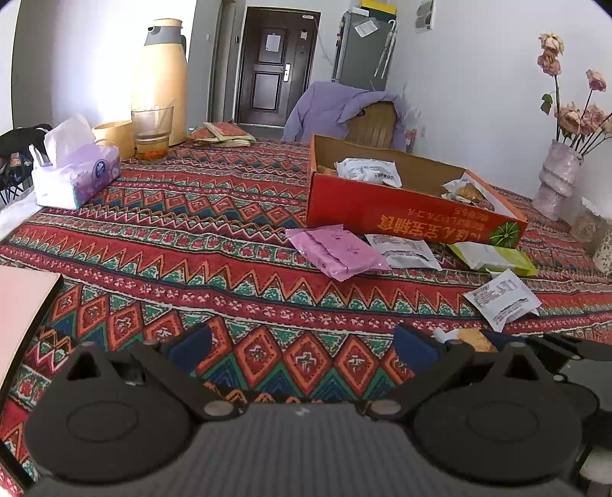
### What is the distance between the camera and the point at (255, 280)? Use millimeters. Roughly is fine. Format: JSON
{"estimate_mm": 256}

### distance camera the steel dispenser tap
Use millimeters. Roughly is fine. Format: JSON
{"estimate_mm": null}

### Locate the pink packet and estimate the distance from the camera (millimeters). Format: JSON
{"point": [333, 252], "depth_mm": 270}

